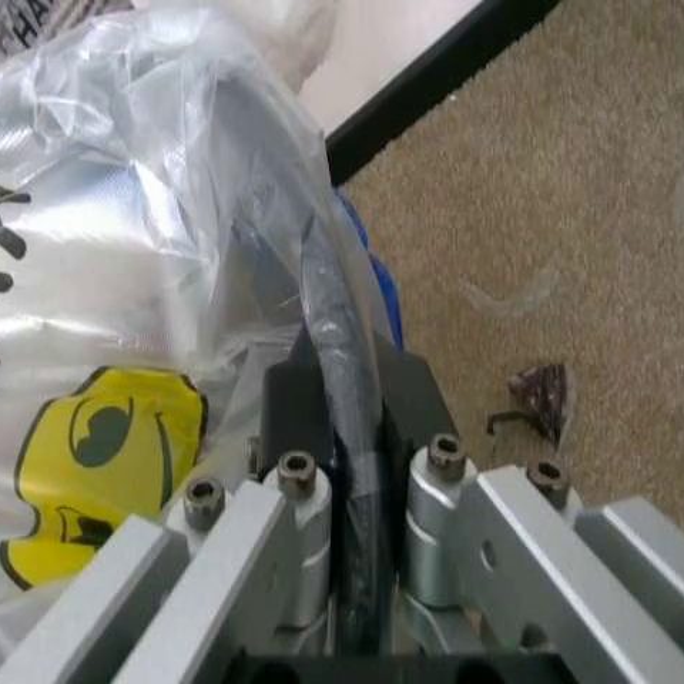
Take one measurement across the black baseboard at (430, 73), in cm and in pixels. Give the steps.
True span ≈ 4.3 cm
Opposite edges: (418, 58), (448, 94)
Span in the image = √((448 - 418)² + (94 - 58)²) = 47 px
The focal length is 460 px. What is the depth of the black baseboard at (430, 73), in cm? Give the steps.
Depth = focal length · true span / span in the image = 460 · 4.3 / 47 = 42.1 cm
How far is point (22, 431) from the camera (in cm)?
14.5
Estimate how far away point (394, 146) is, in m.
0.480
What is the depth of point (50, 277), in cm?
15.3
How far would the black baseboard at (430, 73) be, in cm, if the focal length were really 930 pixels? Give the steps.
Depth = focal length · true span / span in the image = 930 · 4.3 / 47 = 85.1 cm
